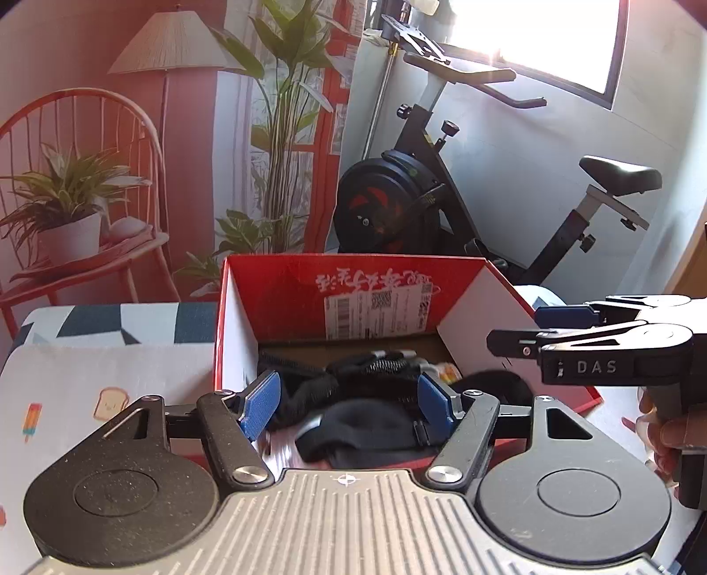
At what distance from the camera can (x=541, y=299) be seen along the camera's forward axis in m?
0.600

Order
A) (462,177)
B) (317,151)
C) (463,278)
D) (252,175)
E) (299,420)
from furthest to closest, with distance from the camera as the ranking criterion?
(462,177)
(317,151)
(252,175)
(463,278)
(299,420)

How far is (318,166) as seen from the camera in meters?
0.849

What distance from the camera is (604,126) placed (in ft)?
2.332

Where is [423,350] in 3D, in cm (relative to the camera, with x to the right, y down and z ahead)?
(9.8, 6.6, 41.3)

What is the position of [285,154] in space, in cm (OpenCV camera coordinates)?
(-15.3, -35.4, 75.0)

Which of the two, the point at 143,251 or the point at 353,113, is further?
the point at 353,113

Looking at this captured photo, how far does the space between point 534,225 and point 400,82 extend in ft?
2.654

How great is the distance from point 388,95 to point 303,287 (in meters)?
1.257

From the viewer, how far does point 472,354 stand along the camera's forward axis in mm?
369

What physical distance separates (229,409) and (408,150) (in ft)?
3.575

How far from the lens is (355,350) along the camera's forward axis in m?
0.398

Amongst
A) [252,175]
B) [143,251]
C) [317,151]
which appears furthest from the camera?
[317,151]

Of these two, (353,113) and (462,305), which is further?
(353,113)

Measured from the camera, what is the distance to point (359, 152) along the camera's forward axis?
1.344 m

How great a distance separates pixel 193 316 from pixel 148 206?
1.092 feet

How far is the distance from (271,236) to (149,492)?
2.822 feet

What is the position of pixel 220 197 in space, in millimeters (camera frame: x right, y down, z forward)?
(-292, -230, 696)

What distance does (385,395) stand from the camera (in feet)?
1.014

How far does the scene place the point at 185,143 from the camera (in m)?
0.560

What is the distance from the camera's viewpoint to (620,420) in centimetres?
35.0

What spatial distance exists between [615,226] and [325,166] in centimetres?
97.7

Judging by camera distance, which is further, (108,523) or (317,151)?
(317,151)
